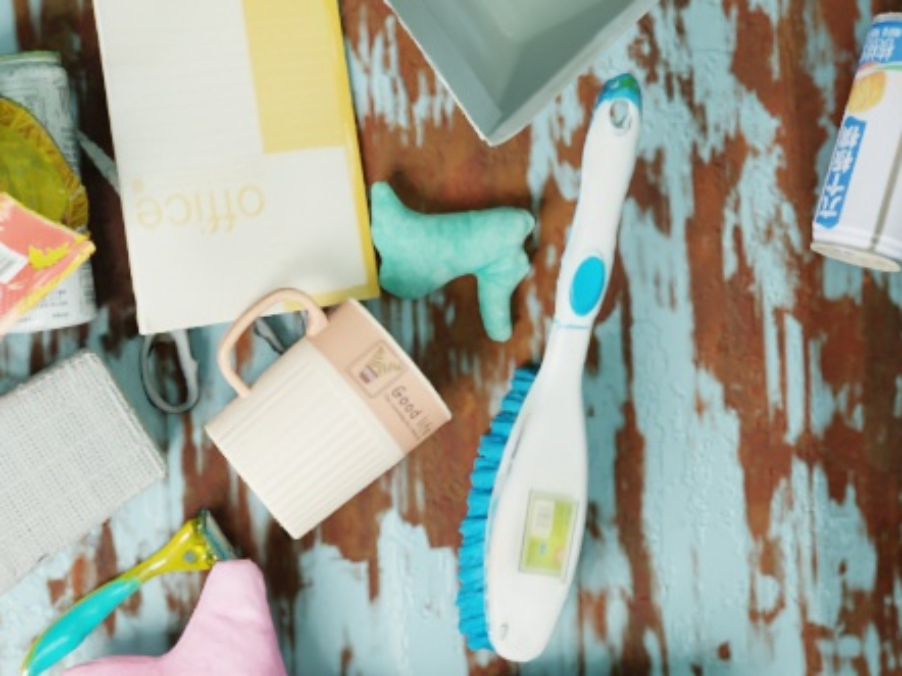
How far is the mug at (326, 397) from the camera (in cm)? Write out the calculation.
Edges: (240, 315), (376, 480)
Physical span parallel to the image plane ≈ 11.3 cm
Span in pixels = √((376 − 240)² + (480 − 315)²) = 214 px
Focal length ≈ 1870 px
Distance = focal length × physical span ÷ span in pixels = 1870 × 11.3 ÷ 214 = 98.7 cm
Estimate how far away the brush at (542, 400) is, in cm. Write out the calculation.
Edges: (624, 74), (497, 657)
Physical span parallel to the image plane ≈ 31.5 cm
Span in pixels = √((624 − 497)² + (657 − 74)²) = 597 px
Distance = focal length × physical span ÷ span in pixels = 1870 × 31.5 ÷ 597 = 98.7 cm
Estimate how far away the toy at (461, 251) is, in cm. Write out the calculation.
Edges: (371, 237), (531, 268)
Physical span parallel to the image plane ≈ 9.0 cm
Span in pixels = √((531 − 371)² + (268 − 237)²) = 163 px
Distance = focal length × physical span ÷ span in pixels = 1870 × 9.0 ÷ 163 = 103.3 cm
